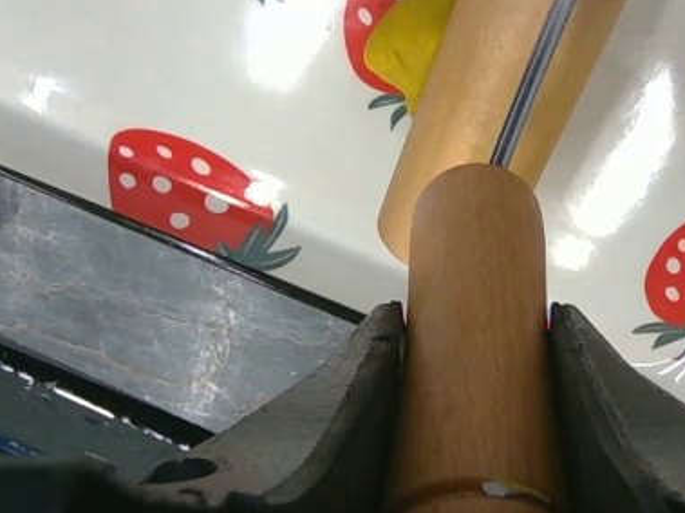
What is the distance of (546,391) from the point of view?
118mm

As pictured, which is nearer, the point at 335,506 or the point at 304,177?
the point at 335,506

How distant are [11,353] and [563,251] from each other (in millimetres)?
284

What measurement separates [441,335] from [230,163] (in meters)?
0.195

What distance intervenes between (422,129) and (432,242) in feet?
0.233

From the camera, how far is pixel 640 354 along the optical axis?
0.291 m

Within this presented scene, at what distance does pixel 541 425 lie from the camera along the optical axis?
0.111 metres

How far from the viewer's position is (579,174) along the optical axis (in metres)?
0.257

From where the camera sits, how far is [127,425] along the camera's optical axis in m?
0.420

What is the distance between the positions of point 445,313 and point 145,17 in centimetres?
19.7

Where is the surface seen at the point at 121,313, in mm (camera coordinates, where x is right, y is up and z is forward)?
(-96, -25, 375)

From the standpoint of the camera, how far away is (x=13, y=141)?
335mm

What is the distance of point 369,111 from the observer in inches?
10.69

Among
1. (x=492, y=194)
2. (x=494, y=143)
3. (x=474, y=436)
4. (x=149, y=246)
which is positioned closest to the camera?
(x=474, y=436)

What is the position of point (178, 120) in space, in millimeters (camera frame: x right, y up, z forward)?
(-59, 51, 302)

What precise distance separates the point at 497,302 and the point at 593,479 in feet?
0.193

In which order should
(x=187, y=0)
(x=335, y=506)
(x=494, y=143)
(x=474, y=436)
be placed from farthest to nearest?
1. (x=187, y=0)
2. (x=494, y=143)
3. (x=474, y=436)
4. (x=335, y=506)

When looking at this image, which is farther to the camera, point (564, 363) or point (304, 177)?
point (304, 177)

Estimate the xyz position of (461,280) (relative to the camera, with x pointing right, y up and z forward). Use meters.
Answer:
(0.021, -0.004, 0.134)

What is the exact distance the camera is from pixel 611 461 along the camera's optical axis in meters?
0.075

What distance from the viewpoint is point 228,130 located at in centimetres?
29.7

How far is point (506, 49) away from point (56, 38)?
0.184 m

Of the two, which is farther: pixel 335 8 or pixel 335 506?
pixel 335 8
